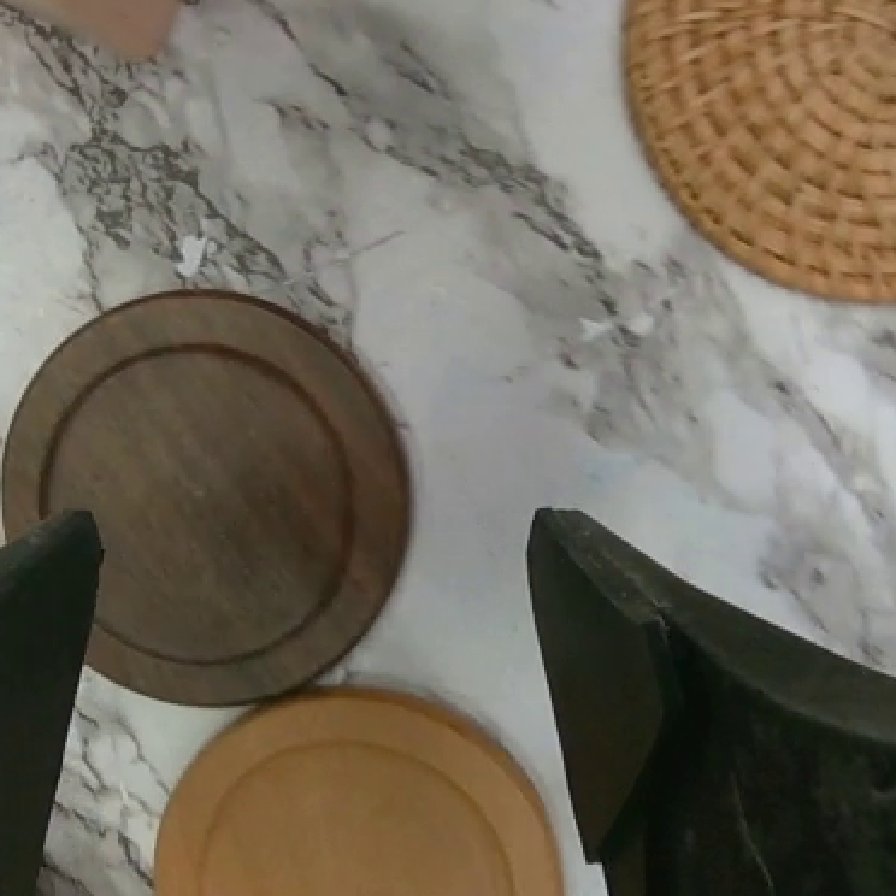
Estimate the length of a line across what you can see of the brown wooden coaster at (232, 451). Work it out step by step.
Real size ~ 8.9 cm
Opposite edges: (99, 318), (324, 668)
Apparent size = sqrt((324 - 99)**2 + (668 - 318)**2) = 416 px
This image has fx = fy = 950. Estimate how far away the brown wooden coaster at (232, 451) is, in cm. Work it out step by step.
Distance from the camera = focal length * real size / apparent size = 950 * 8.9 / 416 = 20.3 cm
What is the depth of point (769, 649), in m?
0.088
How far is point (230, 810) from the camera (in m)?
0.209
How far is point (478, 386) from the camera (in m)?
0.198
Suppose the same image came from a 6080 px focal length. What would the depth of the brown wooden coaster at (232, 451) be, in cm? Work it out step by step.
Distance from the camera = focal length * real size / apparent size = 6080 * 8.9 / 416 = 130.1 cm
